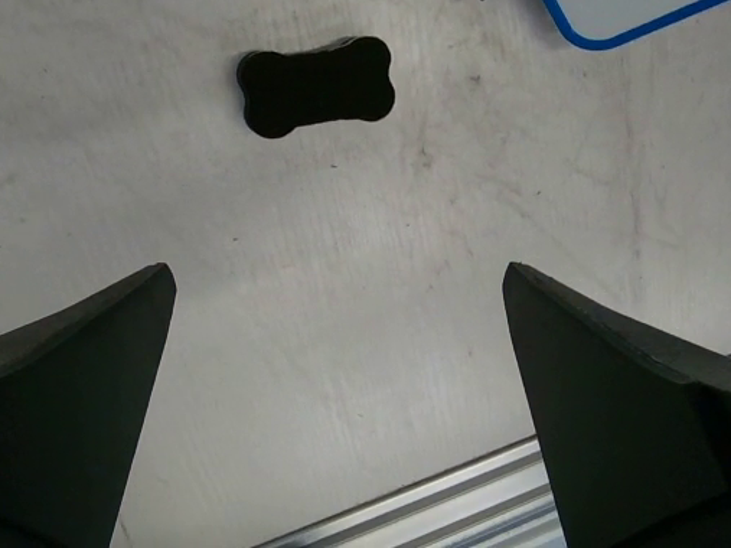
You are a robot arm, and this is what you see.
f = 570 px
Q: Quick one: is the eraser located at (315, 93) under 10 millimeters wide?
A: Nope.
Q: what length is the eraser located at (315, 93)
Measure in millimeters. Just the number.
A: 69
